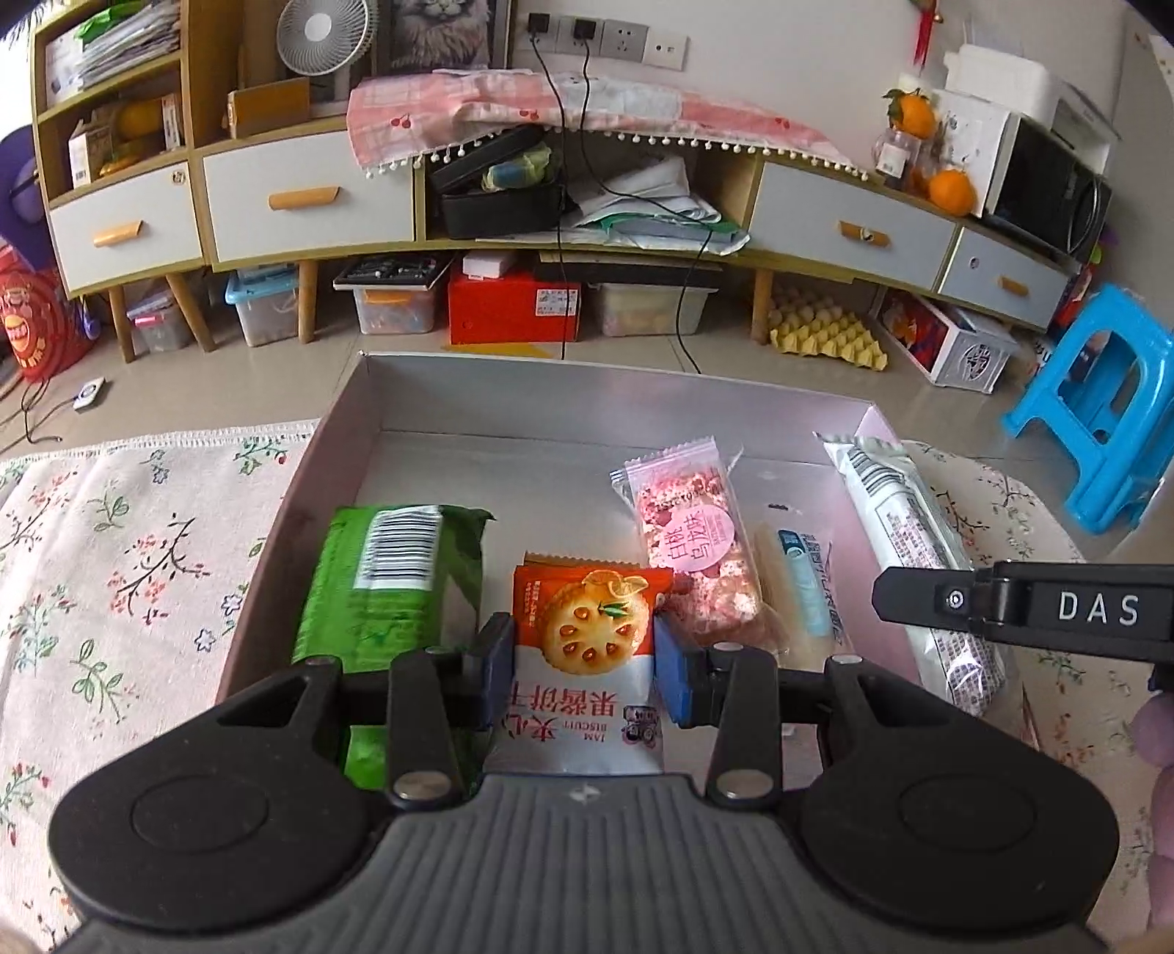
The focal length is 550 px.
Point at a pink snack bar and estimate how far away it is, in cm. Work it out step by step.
Pixel: (694, 543)
Edges: (648, 559), (742, 529)
Apparent size = sqrt((742 - 648)^2 + (559 - 529)^2) = 99 px
Physical size ≈ 3.5 cm
Distance from the camera = focal length * physical size / apparent size = 550 * 3.5 / 99 = 19.4 cm
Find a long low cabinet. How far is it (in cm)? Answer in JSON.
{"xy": [308, 197], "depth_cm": 67.5}
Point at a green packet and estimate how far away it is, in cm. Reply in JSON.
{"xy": [388, 579], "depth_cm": 14.3}
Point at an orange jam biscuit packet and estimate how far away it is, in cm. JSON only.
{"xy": [587, 646], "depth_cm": 15.7}
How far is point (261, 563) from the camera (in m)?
0.140
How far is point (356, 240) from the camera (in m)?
0.757
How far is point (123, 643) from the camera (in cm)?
15.3
